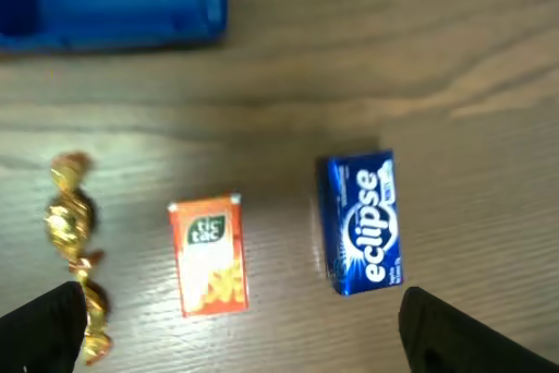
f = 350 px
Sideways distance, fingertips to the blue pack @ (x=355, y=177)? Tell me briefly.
Something like 2.2 inches to the right.

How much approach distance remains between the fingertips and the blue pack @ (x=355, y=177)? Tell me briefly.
3.7 inches more.

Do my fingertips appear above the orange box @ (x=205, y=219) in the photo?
No.

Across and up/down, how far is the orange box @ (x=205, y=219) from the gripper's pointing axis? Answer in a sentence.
It's 0.8 inches to the left and 1.0 inches down in the gripper's frame.

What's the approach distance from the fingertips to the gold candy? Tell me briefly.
The gold candy is 3.0 inches ahead.

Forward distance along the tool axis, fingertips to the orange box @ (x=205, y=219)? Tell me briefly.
Close to 3.2 inches.

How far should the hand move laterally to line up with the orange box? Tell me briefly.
Close to 0.8 inches to the left.

